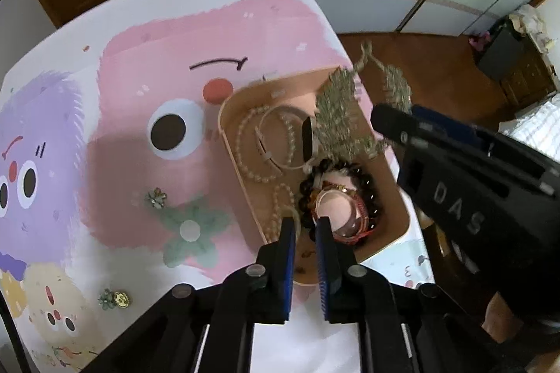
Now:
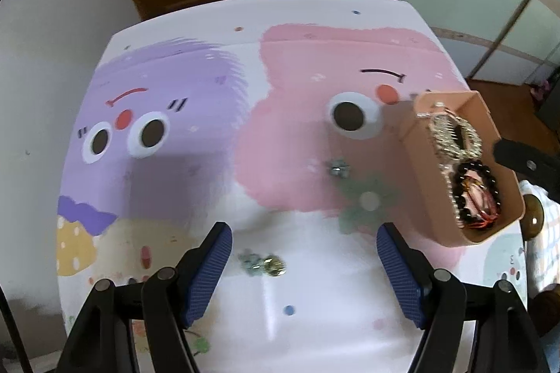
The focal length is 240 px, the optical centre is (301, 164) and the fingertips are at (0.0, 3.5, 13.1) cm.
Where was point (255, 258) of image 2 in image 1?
[105, 293]
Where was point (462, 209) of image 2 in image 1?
[310, 229]
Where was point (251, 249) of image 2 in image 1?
[105, 285]
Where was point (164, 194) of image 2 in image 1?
[44, 239]
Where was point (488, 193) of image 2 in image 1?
[360, 199]
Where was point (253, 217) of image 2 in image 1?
[99, 255]
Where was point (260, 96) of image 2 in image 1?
[93, 128]
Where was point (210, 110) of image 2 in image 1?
[60, 152]
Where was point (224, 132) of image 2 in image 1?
[70, 173]
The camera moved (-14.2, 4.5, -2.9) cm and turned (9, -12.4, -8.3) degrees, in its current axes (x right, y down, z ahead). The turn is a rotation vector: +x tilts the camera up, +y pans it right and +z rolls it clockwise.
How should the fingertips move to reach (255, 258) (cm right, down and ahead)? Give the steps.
Same point in image 1: (105, 293)
Lens distortion: too large to triangulate
Depth ≈ 21.6 cm
Right of the camera ≈ -4.5 cm
Down from the camera ≈ 9.0 cm
Offset = (right, down, depth) - fingertips = (-4.5, 9.0, 21.6) - (0.0, 3.5, 13.1) = (-4.5, 5.5, 8.5) cm
Would closing now pinch that exact spot? no
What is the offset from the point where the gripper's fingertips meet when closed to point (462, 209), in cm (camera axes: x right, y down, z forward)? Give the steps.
Same point in image 1: (310, 229)
Lens distortion: too large to triangulate
Depth ≈ 22.9 cm
Right of the camera ≈ 18.6 cm
Down from the camera ≈ 5.2 cm
Offset = (right, down, depth) - fingertips = (18.6, 5.2, 22.9) - (0.0, 3.5, 13.1) = (18.6, 1.7, 9.8) cm
Would closing now pinch that exact spot? no
